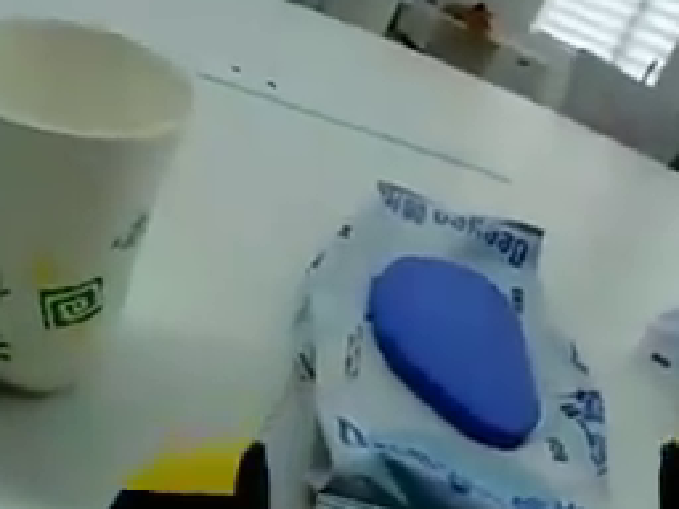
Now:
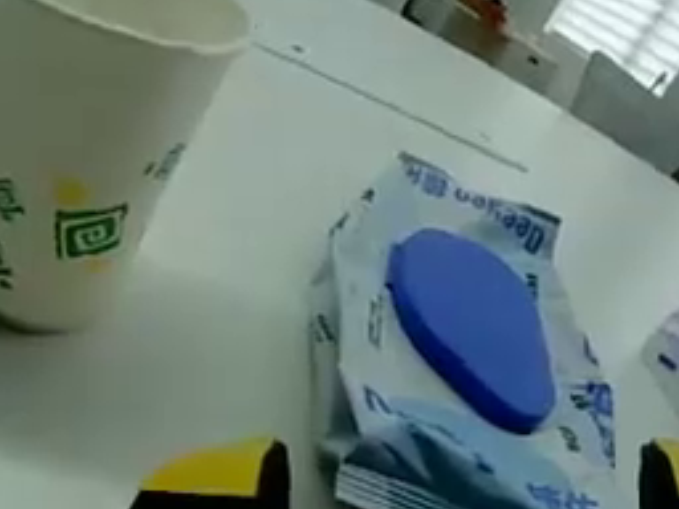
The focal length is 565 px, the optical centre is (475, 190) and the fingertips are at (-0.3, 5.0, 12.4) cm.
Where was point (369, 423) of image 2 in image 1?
[344, 457]
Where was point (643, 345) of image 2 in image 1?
[635, 346]
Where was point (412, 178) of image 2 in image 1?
[391, 207]
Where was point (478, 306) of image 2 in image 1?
[460, 327]
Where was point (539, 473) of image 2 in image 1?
[525, 486]
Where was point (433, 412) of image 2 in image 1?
[412, 437]
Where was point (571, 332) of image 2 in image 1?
[558, 343]
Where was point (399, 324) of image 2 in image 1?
[379, 354]
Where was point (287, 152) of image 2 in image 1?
[267, 193]
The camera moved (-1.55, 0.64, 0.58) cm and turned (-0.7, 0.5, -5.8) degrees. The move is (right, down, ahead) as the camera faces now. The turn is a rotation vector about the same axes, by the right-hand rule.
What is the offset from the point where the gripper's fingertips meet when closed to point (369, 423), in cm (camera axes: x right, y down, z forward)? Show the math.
In image 1: (344, 457)
Lens distortion: too large to triangulate
Estimated depth ≈ 11.6 cm
Right of the camera ≈ -2.3 cm
Down from the camera ≈ 5.2 cm
From the fingertips = (right, down, depth) - fingertips = (-2.3, 5.2, 11.6) - (-0.3, 5.0, 12.4) = (-2.0, 0.2, -0.8) cm
Between the fingers? maybe
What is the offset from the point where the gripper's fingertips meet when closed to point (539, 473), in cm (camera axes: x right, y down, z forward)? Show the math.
In image 1: (525, 486)
Lens distortion: too large to triangulate
Estimated depth ≈ 16.1 cm
Right of the camera ≈ 2.0 cm
Down from the camera ≈ 8.9 cm
From the fingertips = (right, down, depth) - fingertips = (2.0, 8.9, 16.1) - (-0.3, 5.0, 12.4) = (2.3, 3.9, 3.7) cm
Between the fingers? no
